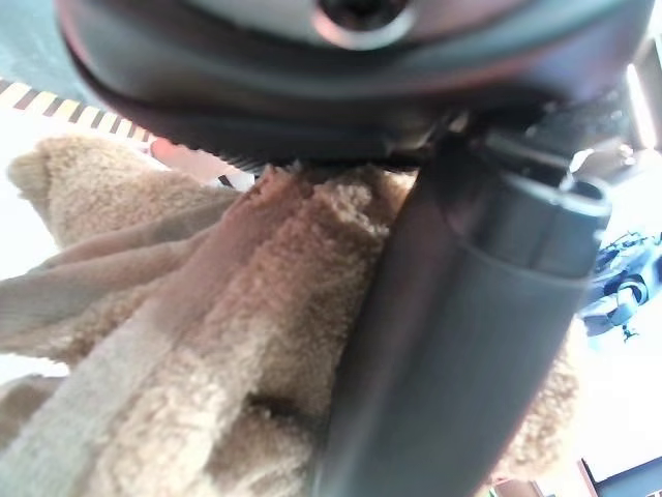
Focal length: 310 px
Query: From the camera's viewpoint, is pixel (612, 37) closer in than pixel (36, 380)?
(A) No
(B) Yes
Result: B
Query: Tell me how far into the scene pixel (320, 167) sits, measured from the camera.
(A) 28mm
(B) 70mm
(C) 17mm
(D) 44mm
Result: B
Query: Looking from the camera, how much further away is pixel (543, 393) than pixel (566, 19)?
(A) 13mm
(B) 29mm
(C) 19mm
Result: B
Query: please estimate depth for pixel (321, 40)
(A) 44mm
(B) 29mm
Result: A
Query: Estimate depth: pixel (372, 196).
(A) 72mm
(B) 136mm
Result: A
